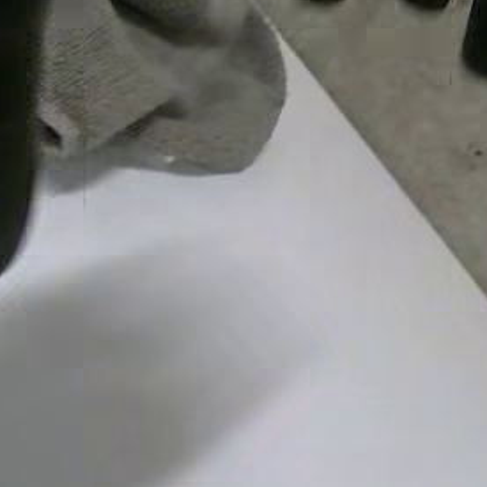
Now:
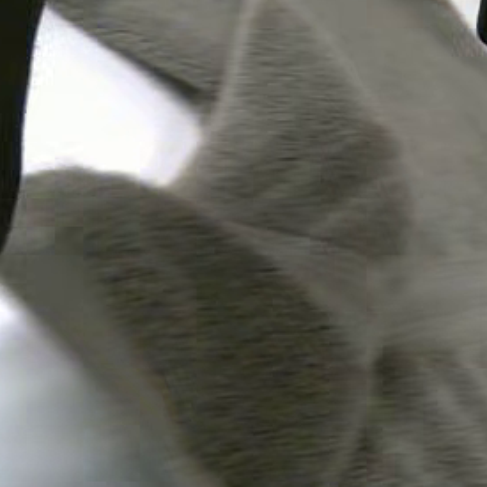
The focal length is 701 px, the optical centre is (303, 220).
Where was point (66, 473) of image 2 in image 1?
out of view
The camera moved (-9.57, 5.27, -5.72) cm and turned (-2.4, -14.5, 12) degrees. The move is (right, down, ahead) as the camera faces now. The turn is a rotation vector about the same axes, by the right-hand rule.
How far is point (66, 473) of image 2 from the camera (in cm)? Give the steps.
Same point in image 1: out of view, so can't triangulate
Depth by eye: about 17.2 cm
